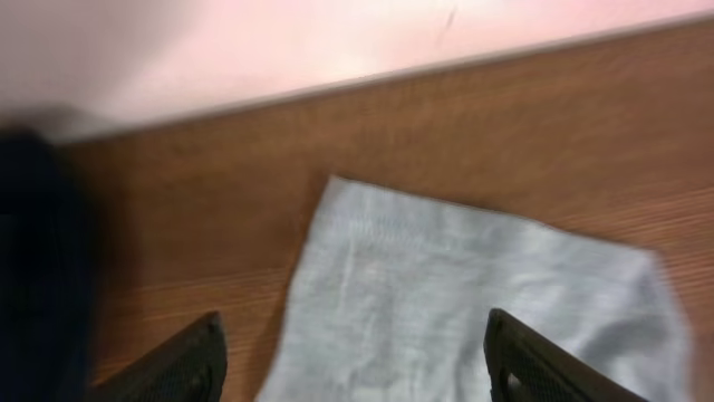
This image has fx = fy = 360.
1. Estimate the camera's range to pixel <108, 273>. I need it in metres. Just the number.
0.169
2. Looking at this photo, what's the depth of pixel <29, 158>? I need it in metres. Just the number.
0.161
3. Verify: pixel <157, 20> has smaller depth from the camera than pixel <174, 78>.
Yes.
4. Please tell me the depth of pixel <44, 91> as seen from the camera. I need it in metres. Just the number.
0.160
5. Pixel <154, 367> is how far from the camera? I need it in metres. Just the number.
0.065
